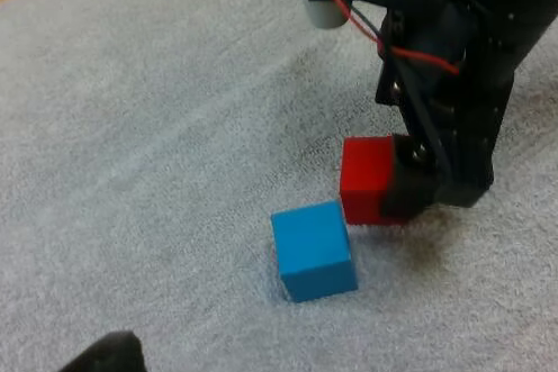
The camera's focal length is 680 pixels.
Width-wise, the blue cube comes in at 4 cm.
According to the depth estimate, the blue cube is 36 cm from the camera.
